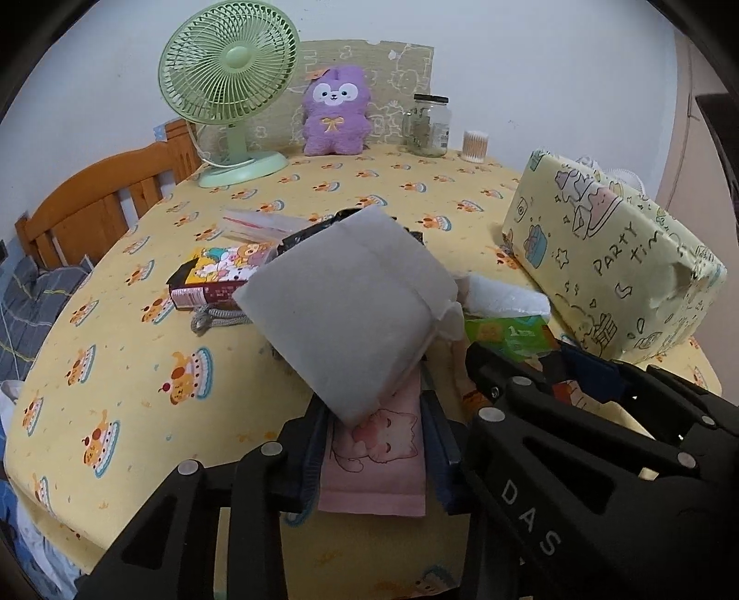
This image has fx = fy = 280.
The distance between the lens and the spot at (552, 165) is 153 millimeters.
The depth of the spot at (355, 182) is 361 millimeters.
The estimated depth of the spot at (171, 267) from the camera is 213 millimeters.
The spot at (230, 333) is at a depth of 160 millimeters.
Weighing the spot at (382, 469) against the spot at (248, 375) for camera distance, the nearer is the spot at (382, 469).
